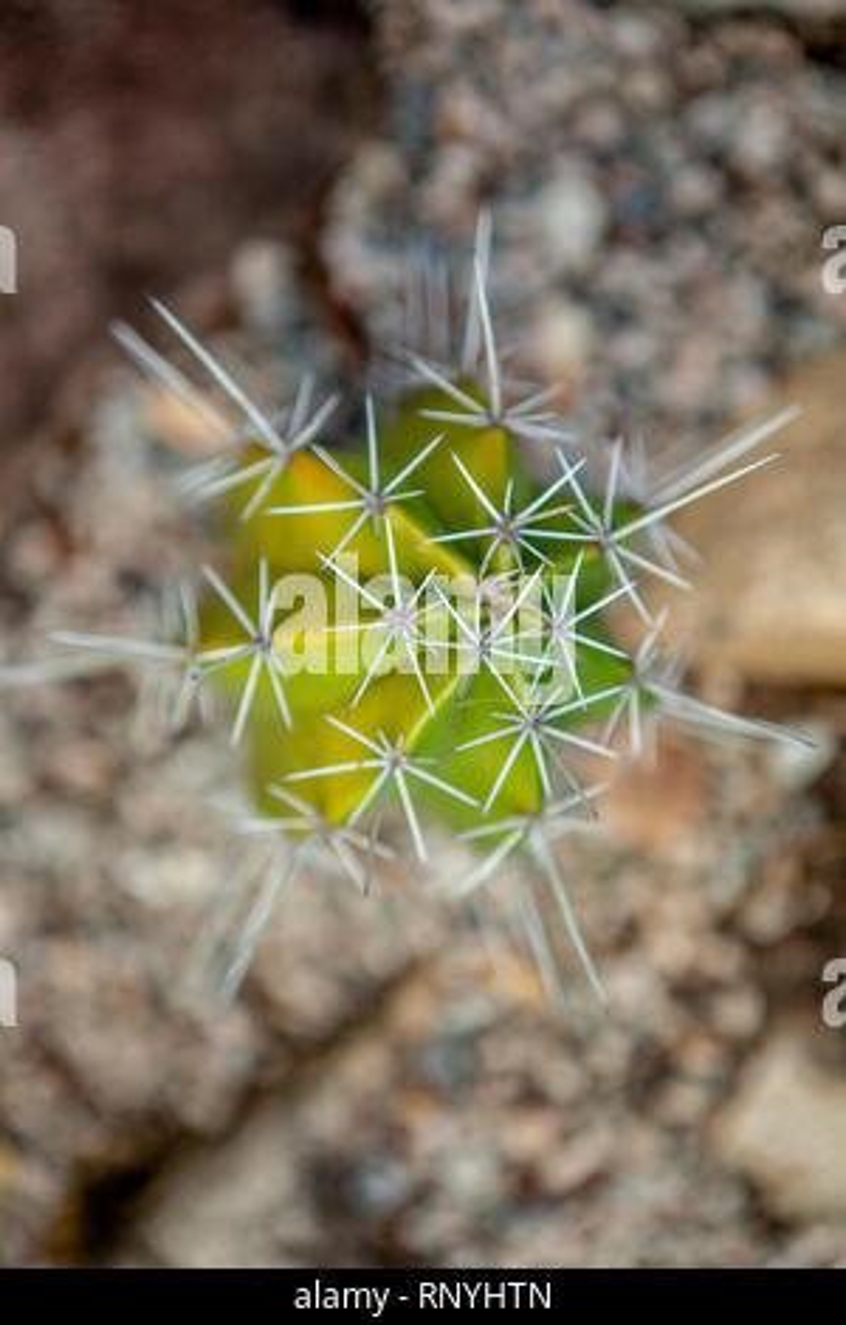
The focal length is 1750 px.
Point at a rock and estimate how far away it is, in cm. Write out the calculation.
Position in the image: (571, 221)
Endpoints: (565, 269), (576, 170)
Span in pixels = sqrt((576 - 565)**2 + (269 - 170)**2) = 100 px
Physical span ~ 1.8 cm
Depth = focal length * physical span / span in pixels = 1750 * 1.8 / 100 = 31.5 cm
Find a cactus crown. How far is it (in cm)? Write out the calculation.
Position in the image: (432, 621)
Endpoints: (483, 221), (551, 982)
Span in pixels = sqrt((551 - 483)**2 + (982 - 221)**2) = 764 px
Physical span ~ 10.9 cm
Depth = focal length * physical span / span in pixels = 1750 * 10.9 / 764 = 25.0 cm
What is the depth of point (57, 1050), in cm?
33.4
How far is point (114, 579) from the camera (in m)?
0.328
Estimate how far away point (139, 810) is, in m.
0.328
